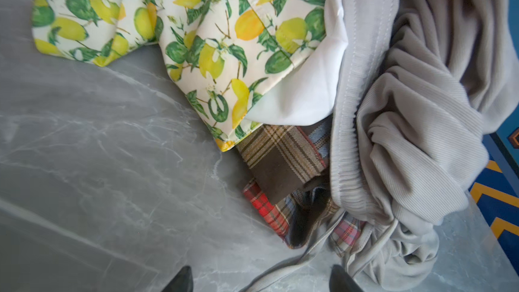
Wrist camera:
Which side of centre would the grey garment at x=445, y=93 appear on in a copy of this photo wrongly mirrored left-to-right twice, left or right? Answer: right
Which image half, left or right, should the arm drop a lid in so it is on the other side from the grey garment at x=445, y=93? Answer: left
